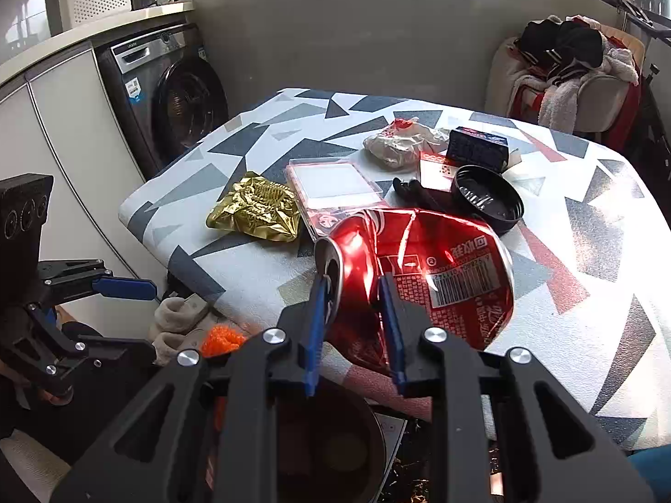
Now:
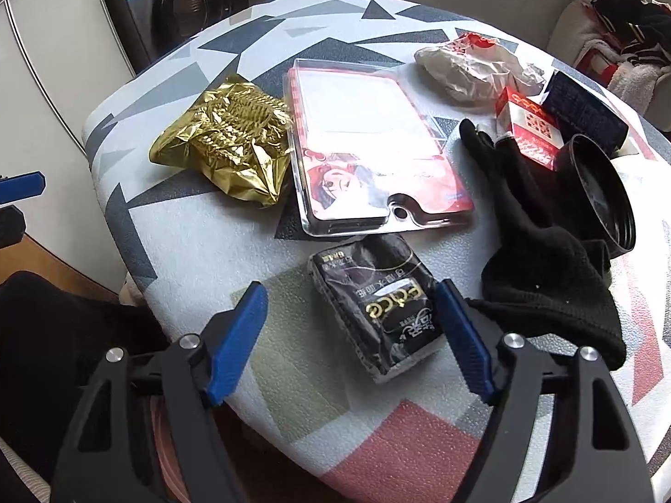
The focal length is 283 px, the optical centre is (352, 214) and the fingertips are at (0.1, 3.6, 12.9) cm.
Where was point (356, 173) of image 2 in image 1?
[335, 215]
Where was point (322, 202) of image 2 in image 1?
[321, 228]
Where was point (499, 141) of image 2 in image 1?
[410, 185]
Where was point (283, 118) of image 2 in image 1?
[291, 195]
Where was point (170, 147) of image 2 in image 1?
[221, 217]
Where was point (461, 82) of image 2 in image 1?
[392, 155]
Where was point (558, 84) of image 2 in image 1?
[453, 139]
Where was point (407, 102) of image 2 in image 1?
[360, 176]
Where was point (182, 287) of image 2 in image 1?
[244, 292]
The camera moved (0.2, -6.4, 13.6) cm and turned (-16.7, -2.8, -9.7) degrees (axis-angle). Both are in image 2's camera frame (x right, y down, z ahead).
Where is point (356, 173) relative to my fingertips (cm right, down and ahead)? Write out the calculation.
Match in image 1: (335, 215)
Lens distortion: small
Without the rotation = (335, 215) rotated by (16.7, 2.8, 9.7) degrees = (356, 129)
Shift in y = 129 - 173 = -44 px
Pixels from centre = 129 - 214 = -85 px
Depth = (focal length * move down - pixels from centre * move ahead) / shift = (283 * (-6.4) - (-85) * 13.6) / (-44) = (-1811.2 - (-1156)) / (-44) = -655.2 / (-44) = 14.9 cm
Right of the camera = (x - centre x) * depth / focal length = (356 - 352) * 14.9 / 283 = 0.2 cm
Down from the camera = (y - centre y) * depth / focal length = (173 - 214) * 14.9 / 283 = -2.2 cm
From the fingertips = (right, down, depth) - fingertips = (0.2, -2.2, 14.9) - (0.1, 3.6, 12.9) = (0.1, -5.8, 2.0) cm
Between the fingers? no
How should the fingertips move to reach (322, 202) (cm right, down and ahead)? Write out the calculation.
Match in image 1: (321, 228)
Lens distortion: small
Without the rotation = (321, 228) rotated by (16.7, 2.8, 9.7) degrees = (339, 140)
Shift in y = 140 - 202 = -62 px
Pixels from centre = 140 - 214 = -74 px
Depth = (focal length * move down - pixels from centre * move ahead) / shift = (283 * (-6.4) - (-74) * 13.6) / (-62) = (-1811.2 - (-1006.4)) / (-62) = -804.8 / (-62) = 13.0 cm
Right of the camera = (x - centre x) * depth / focal length = (322 - 352) * 13.0 / 283 = -1.4 cm
Down from the camera = (y - centre y) * depth / focal length = (202 - 214) * 13.0 / 283 = -0.6 cm
From the fingertips = (right, down, depth) - fingertips = (-1.4, -0.6, 13.0) - (0.1, 3.6, 12.9) = (-1.5, -4.2, 0.1) cm
Between the fingers? no
